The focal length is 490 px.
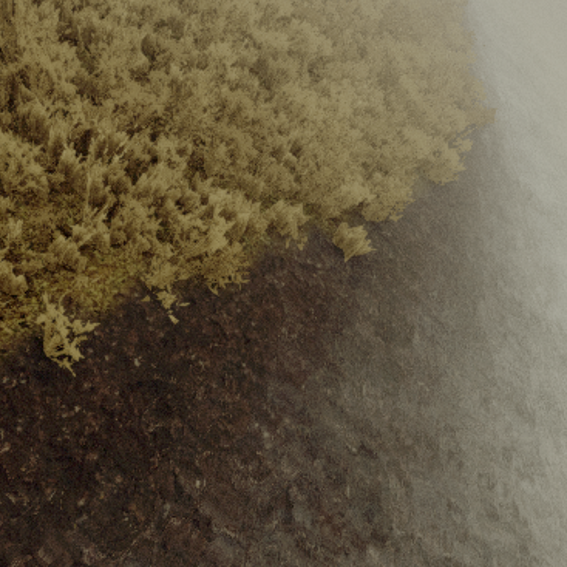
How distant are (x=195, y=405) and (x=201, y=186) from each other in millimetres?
2433

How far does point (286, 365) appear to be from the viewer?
5241 mm

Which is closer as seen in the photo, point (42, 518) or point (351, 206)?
point (42, 518)

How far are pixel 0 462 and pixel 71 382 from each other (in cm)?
76

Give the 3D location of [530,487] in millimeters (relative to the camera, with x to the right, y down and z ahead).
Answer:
(3322, 2761, 6709)

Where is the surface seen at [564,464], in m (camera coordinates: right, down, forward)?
(4.21, 2.73, 7.51)

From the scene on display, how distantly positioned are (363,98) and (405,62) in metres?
2.34

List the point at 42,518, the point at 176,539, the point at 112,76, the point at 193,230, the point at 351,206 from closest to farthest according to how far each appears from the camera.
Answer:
the point at 42,518
the point at 176,539
the point at 193,230
the point at 112,76
the point at 351,206

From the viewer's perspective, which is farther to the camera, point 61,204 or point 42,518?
point 61,204

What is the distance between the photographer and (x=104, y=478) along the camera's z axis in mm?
3628

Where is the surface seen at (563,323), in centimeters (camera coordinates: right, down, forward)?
(561, 82, 1013)

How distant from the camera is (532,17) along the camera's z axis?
31.6 m

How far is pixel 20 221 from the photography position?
4092mm

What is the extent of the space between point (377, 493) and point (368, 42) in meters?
9.17

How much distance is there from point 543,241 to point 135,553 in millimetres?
11388

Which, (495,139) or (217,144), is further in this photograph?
(495,139)

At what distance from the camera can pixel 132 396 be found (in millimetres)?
4068

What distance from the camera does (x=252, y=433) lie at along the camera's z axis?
458 centimetres

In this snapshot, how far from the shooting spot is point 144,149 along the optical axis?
5.43m

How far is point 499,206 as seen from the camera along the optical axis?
1133 centimetres

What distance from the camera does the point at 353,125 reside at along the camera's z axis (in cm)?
862

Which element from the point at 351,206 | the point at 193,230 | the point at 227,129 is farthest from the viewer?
the point at 351,206

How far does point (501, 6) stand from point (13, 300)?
1174 inches
